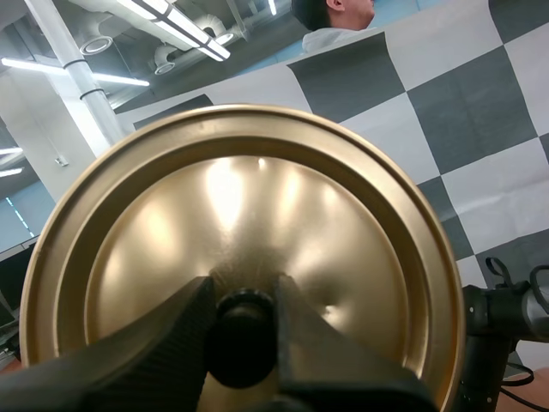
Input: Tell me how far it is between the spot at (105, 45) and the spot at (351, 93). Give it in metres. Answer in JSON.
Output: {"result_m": 3.83}
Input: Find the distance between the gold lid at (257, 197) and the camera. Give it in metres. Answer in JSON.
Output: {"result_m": 0.15}
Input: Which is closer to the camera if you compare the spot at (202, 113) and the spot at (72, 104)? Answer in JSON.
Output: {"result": "spot at (202, 113)"}
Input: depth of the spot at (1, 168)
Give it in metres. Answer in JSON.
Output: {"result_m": 4.56}
